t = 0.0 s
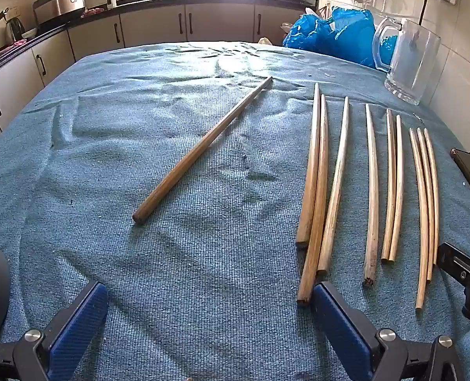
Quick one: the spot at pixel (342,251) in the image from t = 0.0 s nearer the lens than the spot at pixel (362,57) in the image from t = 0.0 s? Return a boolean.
true

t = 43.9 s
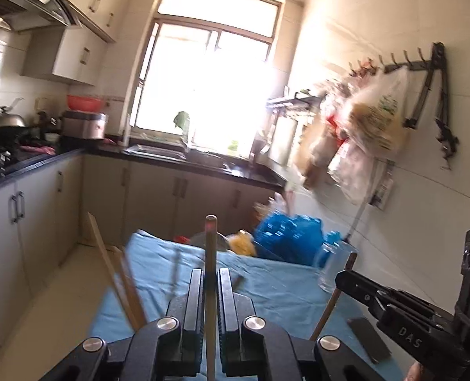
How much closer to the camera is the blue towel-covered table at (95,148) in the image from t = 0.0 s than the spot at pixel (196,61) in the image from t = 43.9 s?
1807 millimetres

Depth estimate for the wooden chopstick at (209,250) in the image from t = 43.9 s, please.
124 millimetres

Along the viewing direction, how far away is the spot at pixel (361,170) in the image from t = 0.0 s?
181 millimetres

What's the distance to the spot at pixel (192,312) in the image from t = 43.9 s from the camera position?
81 millimetres

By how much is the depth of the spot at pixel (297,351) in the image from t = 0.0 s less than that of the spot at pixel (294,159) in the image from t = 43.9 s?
1354 millimetres

